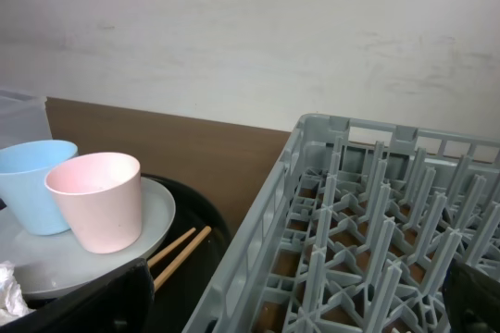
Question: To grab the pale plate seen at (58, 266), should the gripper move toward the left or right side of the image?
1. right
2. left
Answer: 2

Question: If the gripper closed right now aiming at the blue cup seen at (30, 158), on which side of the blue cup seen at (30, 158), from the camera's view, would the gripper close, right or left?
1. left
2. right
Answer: 2

